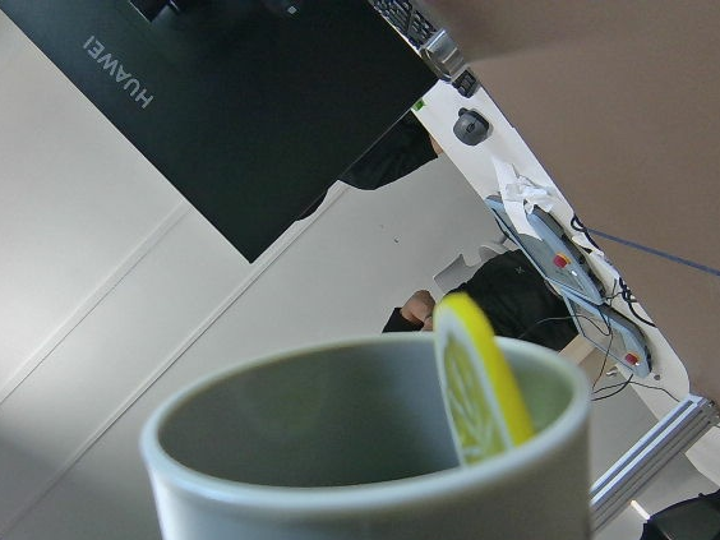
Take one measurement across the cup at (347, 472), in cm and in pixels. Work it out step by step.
True span ≈ 7.3 cm
Opposite edges: (149, 472), (587, 472)
Span in the image = 587 - 149 = 438 px
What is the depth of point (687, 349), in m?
0.861
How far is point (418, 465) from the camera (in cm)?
15.2
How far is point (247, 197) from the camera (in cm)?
70.6
